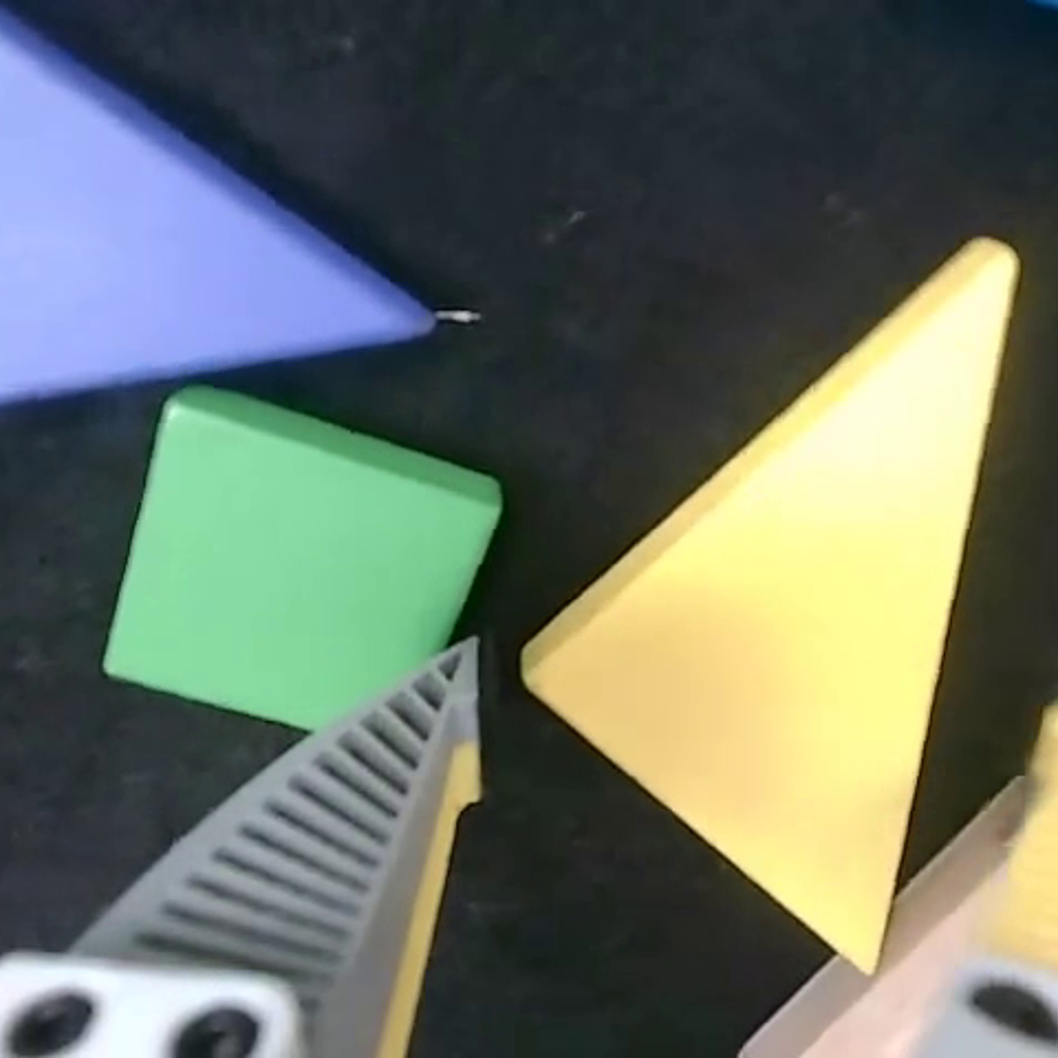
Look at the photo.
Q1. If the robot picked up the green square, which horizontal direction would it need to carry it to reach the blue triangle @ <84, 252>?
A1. Left.

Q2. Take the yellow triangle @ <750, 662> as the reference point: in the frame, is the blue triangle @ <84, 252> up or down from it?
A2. Up.

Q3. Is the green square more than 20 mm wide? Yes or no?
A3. Yes.

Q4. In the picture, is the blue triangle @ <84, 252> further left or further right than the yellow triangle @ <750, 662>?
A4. Left.

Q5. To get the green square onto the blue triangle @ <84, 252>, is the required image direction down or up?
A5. Up.

